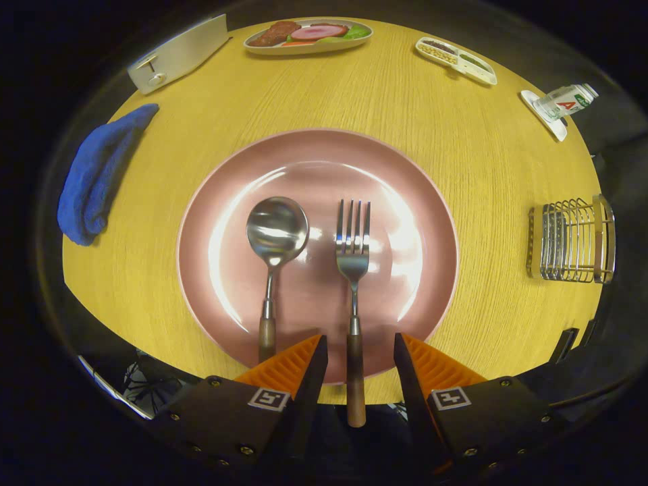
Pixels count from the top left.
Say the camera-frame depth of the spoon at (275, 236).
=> 16.0 centimetres
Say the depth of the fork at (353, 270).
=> 16.1 centimetres
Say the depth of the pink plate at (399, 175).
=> 16.4 centimetres
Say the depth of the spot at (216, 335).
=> 14.4 centimetres
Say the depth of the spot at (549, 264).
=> 14.8 centimetres
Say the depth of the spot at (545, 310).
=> 17.6 centimetres
